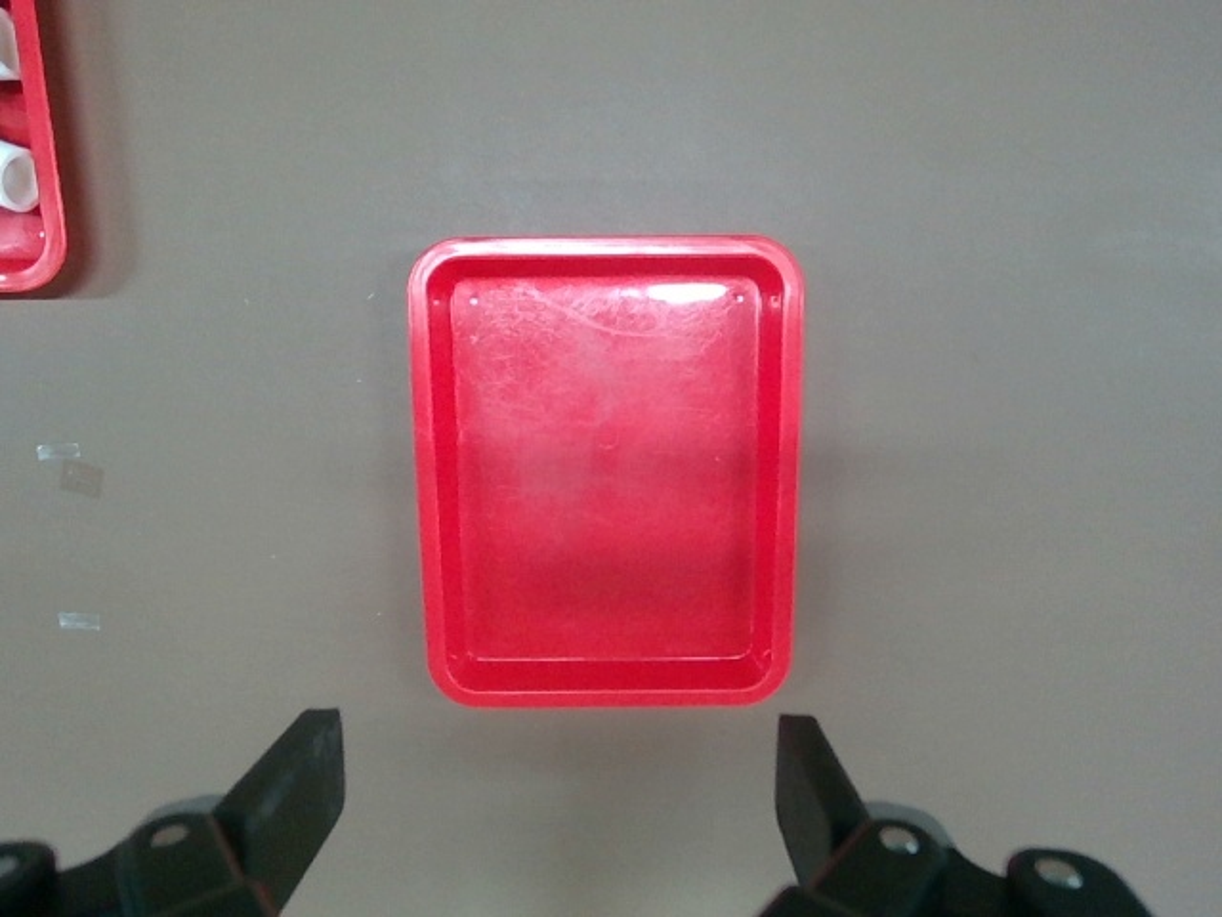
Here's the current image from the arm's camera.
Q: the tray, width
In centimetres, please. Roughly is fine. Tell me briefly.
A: The tray measures 26 cm across.
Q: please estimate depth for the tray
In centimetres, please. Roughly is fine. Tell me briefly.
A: The tray sits 54 cm from the camera.
